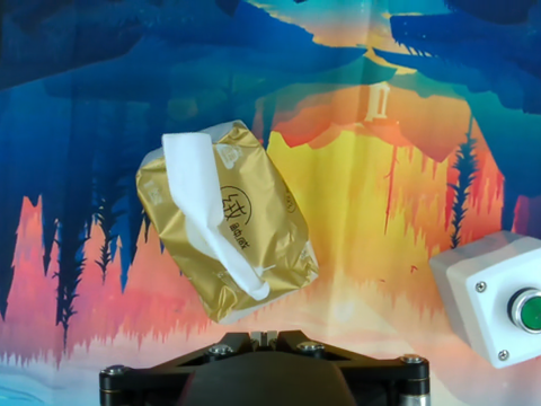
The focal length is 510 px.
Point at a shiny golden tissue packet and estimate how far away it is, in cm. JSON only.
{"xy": [265, 227], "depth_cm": 35.4}
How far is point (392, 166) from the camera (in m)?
0.409
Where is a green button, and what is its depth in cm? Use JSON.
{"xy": [538, 308], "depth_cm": 34.1}
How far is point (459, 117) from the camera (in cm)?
40.7
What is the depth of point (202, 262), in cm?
36.9
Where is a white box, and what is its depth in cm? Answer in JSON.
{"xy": [513, 263], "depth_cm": 34.9}
